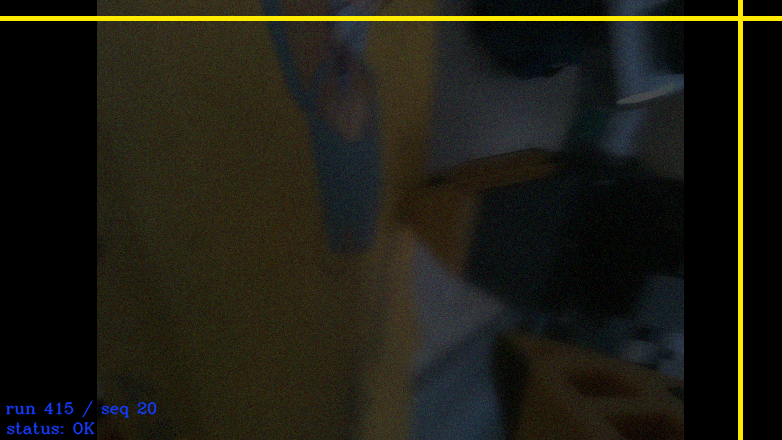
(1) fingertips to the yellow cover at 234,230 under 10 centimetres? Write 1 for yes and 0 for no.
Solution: 1
